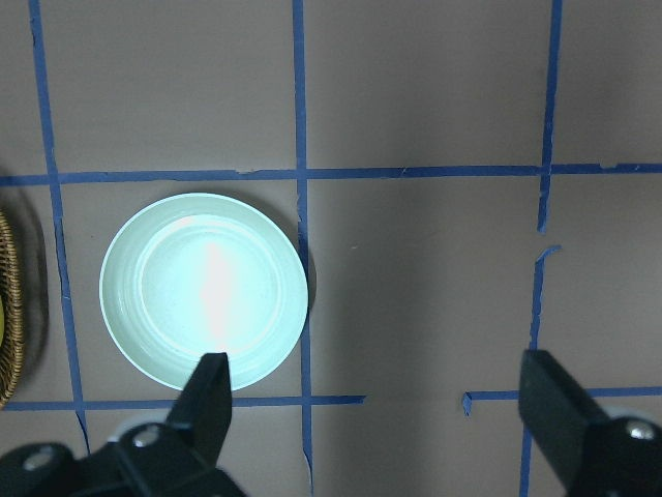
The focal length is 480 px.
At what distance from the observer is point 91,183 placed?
1.525 ft

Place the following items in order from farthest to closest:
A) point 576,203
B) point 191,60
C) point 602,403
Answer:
point 602,403
point 576,203
point 191,60

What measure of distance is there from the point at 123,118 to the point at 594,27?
1.466ft

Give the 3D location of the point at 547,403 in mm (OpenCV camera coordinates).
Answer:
(55, 41, 127)

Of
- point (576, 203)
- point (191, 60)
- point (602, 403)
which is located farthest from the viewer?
point (602, 403)

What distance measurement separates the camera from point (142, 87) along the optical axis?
1.475 feet

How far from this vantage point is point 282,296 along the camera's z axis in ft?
1.576

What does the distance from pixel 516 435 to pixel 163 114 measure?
0.491 m

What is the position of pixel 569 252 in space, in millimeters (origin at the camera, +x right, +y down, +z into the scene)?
(232, 6, 488)

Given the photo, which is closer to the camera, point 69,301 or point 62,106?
point 62,106

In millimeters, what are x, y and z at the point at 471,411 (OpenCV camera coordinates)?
(141, 177, 518)

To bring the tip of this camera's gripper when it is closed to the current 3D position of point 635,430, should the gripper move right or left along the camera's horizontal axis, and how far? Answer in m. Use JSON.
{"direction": "right", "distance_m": 0.051}

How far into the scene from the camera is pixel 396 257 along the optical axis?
19.07 inches

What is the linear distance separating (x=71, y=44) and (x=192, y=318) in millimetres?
279

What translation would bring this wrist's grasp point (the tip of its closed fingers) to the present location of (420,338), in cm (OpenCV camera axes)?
(7.2, 5.6, 34.2)

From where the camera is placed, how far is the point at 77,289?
0.484 metres

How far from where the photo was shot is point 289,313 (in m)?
0.481

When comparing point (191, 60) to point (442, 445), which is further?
point (442, 445)

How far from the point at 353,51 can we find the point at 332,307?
0.247 metres

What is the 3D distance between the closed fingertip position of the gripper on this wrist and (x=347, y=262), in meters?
0.326

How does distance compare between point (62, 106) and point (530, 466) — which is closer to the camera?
point (62, 106)

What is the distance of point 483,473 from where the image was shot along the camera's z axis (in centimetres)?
53.3

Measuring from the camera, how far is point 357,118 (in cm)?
45.9

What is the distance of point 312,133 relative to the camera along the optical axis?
46.1 centimetres

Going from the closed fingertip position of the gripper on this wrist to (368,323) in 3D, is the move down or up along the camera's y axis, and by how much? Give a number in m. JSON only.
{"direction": "down", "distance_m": 0.040}

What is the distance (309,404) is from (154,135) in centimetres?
31.3

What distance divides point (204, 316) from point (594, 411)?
0.424 meters
